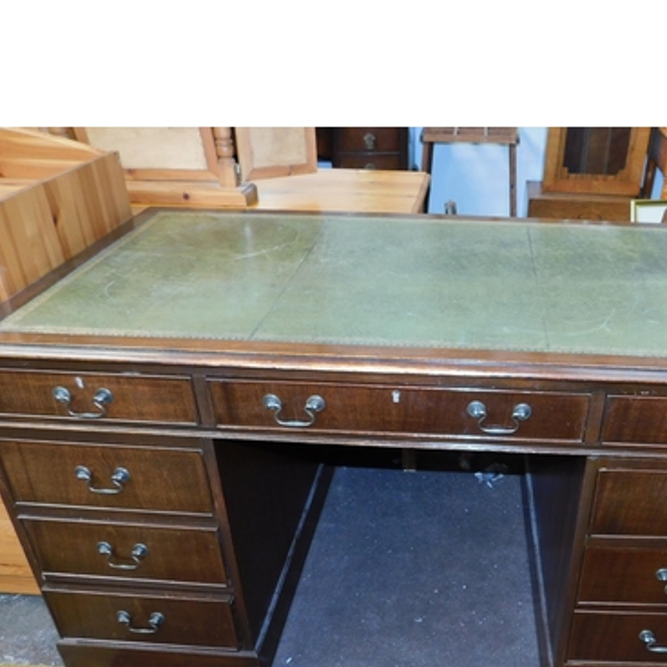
The z-distance from the camera to the wooden panel leaning is 1.80 m.
Along the optical axis, the point at column 270, row 151 lies beyond the cabinet drawer near column 399, row 410 by 0.95 m.
Along the camera's viewing axis, the green leather desk top is 1.75 m out.
The point at column 435, row 388 sits 1.56 m from the camera.
The camera is separated from the point at column 392, row 571 by 2.26 m.
The Euclidean distance from the green leather desk top near column 423, row 285 to the cabinet drawer near column 399, row 410 measures 0.29 m.
